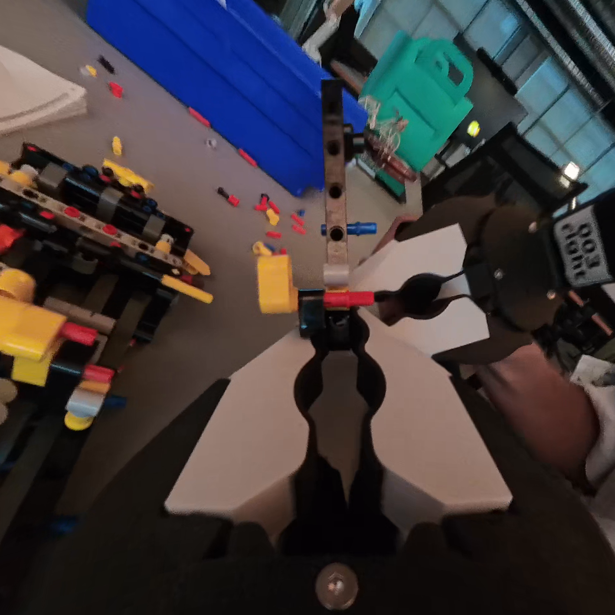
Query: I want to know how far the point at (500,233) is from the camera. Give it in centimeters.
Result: 18.8
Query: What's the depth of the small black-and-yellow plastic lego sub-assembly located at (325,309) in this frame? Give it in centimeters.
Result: 12.2
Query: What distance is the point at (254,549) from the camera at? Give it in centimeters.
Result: 5.4
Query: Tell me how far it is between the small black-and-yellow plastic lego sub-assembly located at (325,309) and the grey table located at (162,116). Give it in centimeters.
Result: 34.7
